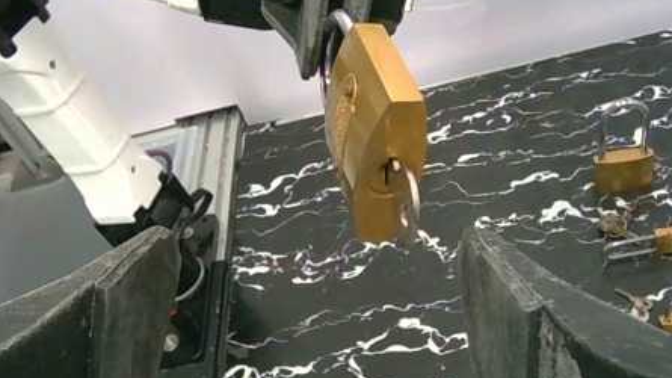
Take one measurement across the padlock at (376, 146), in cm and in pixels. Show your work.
Actual size ≈ 6.0 cm
Edge pixels: (376, 23), (376, 242)
Size in the image = 242 - 23 = 219 px
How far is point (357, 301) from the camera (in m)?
0.65
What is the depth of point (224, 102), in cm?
93.6
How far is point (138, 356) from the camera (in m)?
0.12
